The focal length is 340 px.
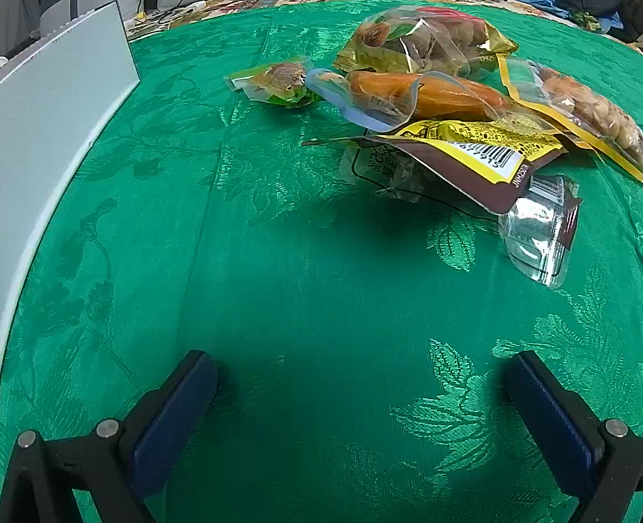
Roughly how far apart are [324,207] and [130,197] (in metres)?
0.119

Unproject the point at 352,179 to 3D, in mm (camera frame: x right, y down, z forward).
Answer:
(15, -41, 167)

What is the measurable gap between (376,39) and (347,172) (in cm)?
10.3

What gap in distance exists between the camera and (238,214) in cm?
16.1

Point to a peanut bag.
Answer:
[600, 118]

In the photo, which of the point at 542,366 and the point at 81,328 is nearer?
the point at 542,366

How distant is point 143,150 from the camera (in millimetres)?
207

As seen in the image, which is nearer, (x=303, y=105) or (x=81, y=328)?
(x=81, y=328)

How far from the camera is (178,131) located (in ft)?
0.705

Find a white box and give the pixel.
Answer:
(11, 184)

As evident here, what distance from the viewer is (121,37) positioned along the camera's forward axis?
241 mm

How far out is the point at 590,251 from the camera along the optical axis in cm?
12.8

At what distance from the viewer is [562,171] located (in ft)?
0.525

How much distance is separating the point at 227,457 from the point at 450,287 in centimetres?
10.4

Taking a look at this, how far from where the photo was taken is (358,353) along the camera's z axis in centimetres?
11.7

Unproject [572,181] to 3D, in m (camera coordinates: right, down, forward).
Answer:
(0.144, -0.046, 0.155)

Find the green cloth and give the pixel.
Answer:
(299, 295)

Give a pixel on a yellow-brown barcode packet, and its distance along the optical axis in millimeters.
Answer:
(466, 151), 84 millimeters

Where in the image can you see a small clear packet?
[279,80]

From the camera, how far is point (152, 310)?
5.31 inches

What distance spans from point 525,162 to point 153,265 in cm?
15.6

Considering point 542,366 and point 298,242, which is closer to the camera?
point 542,366

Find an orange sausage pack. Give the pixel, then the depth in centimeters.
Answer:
[410, 95], 11.7 centimeters
